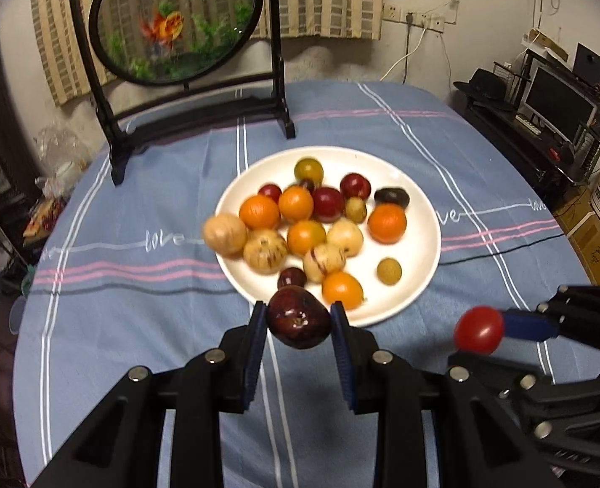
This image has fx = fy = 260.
Find the distance between the round blue striped tablecloth at pixel (138, 312) and the white plate at pixel (422, 210). Use centimeters. A rough figure will do.
Answer:
35 centimeters
Okay, the dark maroon fruit at pixel (298, 318) versus the round blue striped tablecloth at pixel (138, 312): which one's closer to the camera?
Answer:
the dark maroon fruit
In this picture, how far from the camera is the tomato at pixel (479, 329), in centimeters? A rough figure will do.
Answer:
10 centimeters
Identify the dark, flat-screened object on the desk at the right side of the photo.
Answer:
It is a computer monitor.
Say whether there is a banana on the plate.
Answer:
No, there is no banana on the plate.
Work out which of the black-framed oval ornament stand at pixel (180, 38) and the spot at (492, 293) is closer to the camera.
Answer:
the spot at (492, 293)
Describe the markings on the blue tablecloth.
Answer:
It has white, pink and dark stripes, along with the word "love" in white script.
